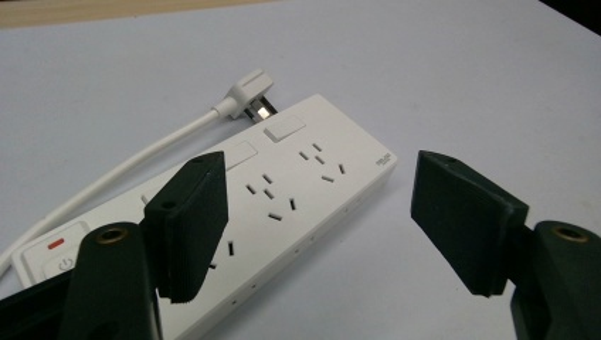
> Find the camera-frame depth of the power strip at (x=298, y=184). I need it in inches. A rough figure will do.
Roughly 8 inches.
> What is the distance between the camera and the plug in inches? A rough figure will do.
Roughly 9 inches.
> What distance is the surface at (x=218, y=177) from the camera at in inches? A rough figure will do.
Roughly 4 inches.
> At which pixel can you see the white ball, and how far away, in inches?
Not in frame.
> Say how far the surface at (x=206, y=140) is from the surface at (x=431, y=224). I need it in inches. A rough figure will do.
Roughly 7 inches.
